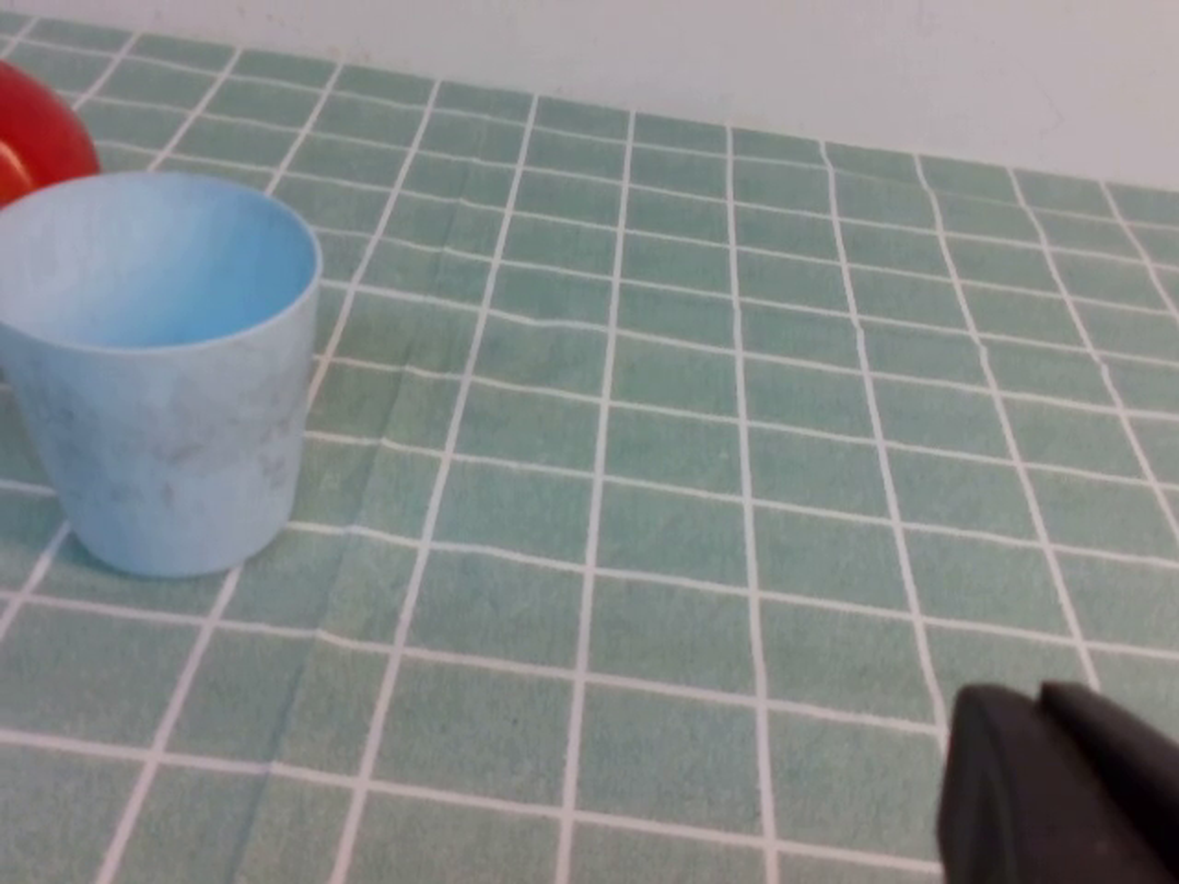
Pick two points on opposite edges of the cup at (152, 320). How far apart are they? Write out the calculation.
Real size ≈ 10.3 cm
Edge pixels: (125, 570), (168, 174)
Size in pixels = sqrt((168 - 125)^2 + (570 - 174)^2) = 398 px
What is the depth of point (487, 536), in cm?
32.6
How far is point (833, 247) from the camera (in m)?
0.486
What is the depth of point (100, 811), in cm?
24.5
